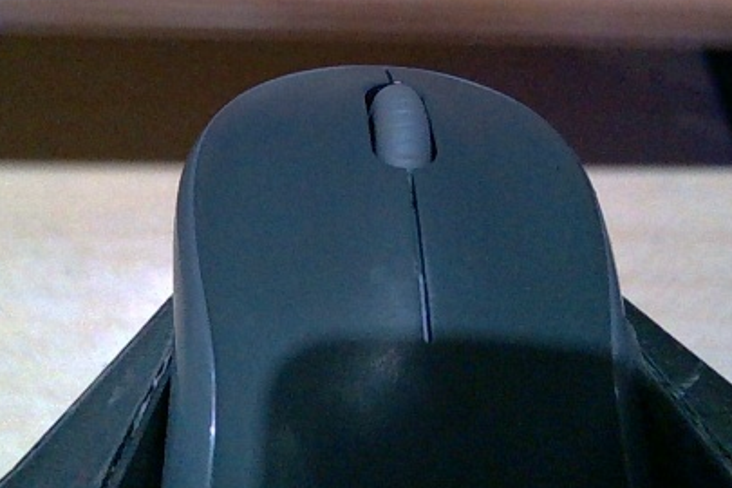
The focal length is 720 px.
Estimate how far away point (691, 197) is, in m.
0.211
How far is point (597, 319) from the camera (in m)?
0.082
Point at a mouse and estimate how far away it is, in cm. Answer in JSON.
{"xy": [409, 356], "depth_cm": 7.5}
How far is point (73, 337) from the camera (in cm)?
17.8
